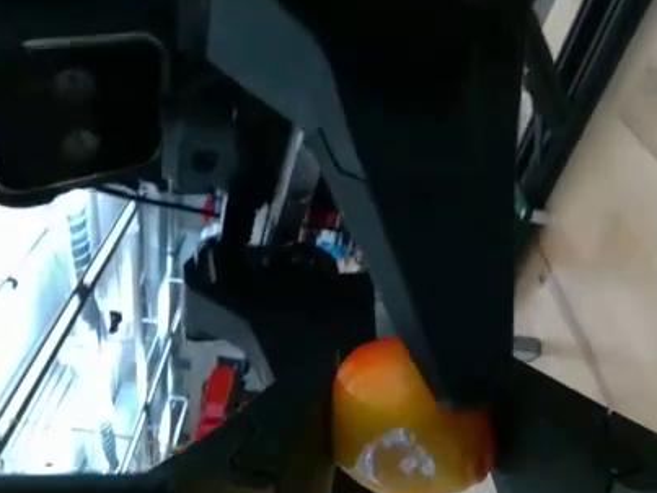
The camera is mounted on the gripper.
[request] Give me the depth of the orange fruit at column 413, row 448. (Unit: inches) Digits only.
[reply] 3.4
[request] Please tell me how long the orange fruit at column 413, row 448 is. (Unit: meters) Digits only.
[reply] 0.029
